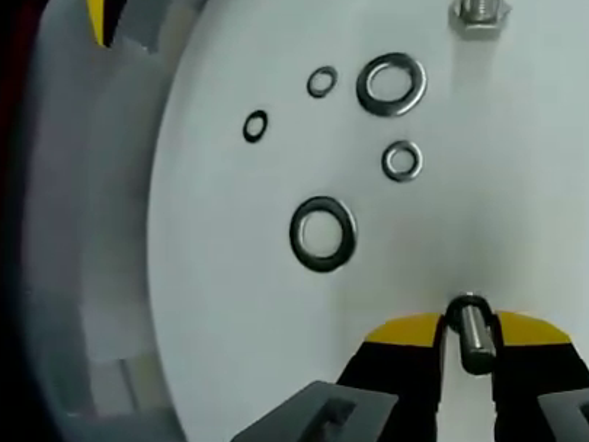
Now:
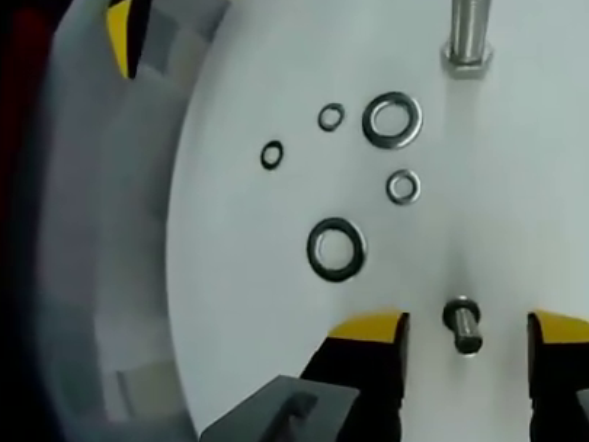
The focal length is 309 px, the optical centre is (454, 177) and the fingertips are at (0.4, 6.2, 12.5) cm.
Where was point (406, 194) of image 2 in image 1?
[405, 169]
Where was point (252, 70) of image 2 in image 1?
[241, 37]
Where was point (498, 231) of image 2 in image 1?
[512, 215]
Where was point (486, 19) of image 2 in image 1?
out of view
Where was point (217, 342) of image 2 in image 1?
[201, 333]
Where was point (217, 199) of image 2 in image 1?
[199, 178]
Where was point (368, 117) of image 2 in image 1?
[364, 80]
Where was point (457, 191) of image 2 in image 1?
[465, 166]
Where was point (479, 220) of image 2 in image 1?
[490, 200]
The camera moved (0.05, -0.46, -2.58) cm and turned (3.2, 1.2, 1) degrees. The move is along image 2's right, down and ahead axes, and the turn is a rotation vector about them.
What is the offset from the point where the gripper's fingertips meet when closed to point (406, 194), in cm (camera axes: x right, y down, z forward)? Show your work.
In image 1: (405, 169)
Lens distortion: small
Corrected for the turn = (405, 169) rotated by (-3.2, -1.2, -1) degrees = (398, 187)
Shift in x = 398 - 406 = -8 px, too small to triangulate
Estimated depth ≈ 16.7 cm
Right of the camera = (x - centre x) * depth / focal length = (406 - 454) * 16.7 / 309 = -2.6 cm
Down from the camera = (y - centre y) * depth / focal length = (194 - 177) * 16.7 / 309 = 0.9 cm
From the fingertips = (right, down, depth) - fingertips = (-2.6, 0.9, 16.7) - (0.4, 6.2, 12.5) = (-3.0, -5.3, 4.2) cm
Is that point where the fingertips would close? no
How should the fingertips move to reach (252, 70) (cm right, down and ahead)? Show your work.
In image 1: (241, 37)
Lens distortion: too large to triangulate
Estimated depth ≈ 19.0 cm
Right of the camera ≈ -15.5 cm
Down from the camera ≈ -8.2 cm
From the fingertips = (right, down, depth) - fingertips = (-15.5, -8.2, 19.0) - (0.4, 6.2, 12.5) = (-15.9, -14.4, 6.5) cm
Is that point where the fingertips would close? no
